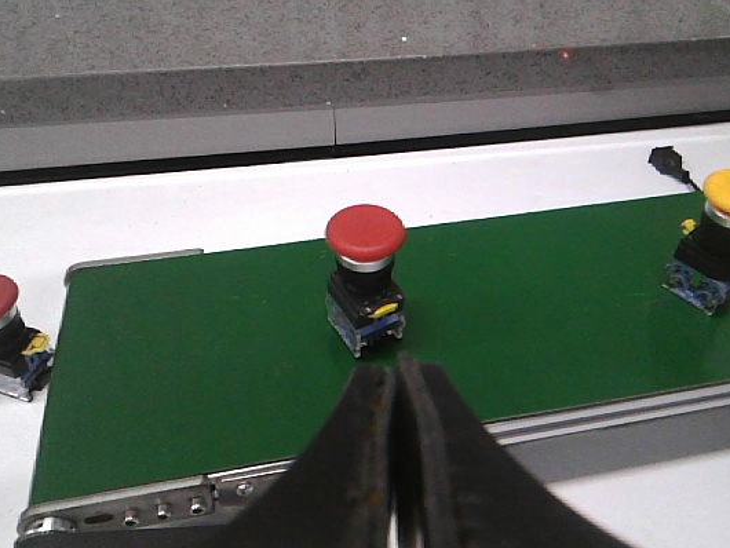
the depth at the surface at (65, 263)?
50.7 centimetres.
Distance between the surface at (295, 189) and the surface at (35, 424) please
26.2 centimetres.
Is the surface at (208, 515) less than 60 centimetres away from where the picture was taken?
Yes.
